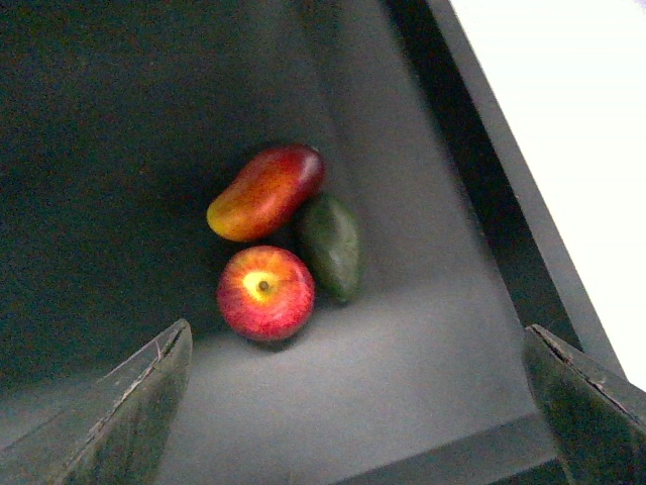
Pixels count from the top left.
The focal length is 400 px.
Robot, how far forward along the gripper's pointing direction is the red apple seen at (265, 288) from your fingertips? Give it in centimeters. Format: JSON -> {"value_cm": 16}
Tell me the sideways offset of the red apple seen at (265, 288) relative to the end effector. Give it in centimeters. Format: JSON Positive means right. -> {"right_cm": -5}
